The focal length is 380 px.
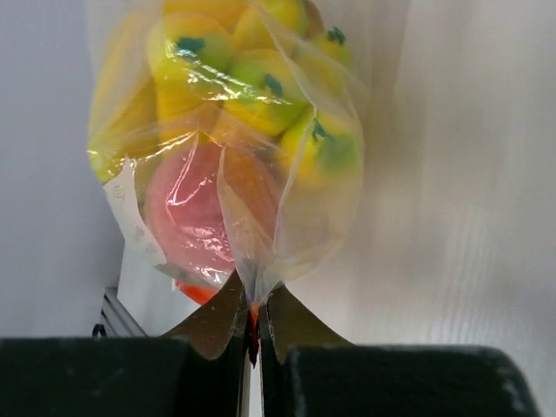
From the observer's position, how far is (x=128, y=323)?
0.545m

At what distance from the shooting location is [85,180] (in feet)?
2.068

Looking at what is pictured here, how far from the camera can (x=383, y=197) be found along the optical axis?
0.699ft

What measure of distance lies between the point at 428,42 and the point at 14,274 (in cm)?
66.0

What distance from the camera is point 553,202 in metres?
0.148

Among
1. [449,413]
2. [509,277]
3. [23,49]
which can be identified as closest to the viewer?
[449,413]

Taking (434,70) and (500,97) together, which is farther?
(434,70)

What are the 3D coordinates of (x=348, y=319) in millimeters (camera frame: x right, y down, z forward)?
(41, 65, 221)

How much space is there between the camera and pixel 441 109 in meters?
0.192

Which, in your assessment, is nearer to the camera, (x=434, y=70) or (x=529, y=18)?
(x=529, y=18)

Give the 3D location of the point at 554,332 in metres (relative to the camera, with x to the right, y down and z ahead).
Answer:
(0.103, 0.046, 0.142)

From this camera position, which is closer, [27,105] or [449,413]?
[449,413]

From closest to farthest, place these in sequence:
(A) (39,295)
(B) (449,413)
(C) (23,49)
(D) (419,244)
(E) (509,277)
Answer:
(B) (449,413)
(E) (509,277)
(D) (419,244)
(C) (23,49)
(A) (39,295)

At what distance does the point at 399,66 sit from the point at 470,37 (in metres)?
0.040

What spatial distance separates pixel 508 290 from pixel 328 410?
0.156 meters

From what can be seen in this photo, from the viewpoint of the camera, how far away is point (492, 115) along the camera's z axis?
0.171 metres

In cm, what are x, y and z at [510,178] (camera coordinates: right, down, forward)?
(9.8, -1.3, 16.2)

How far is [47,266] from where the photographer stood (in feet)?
2.008

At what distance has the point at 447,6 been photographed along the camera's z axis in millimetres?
197

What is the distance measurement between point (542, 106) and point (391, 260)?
3.78 inches

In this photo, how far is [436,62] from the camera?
0.198 metres
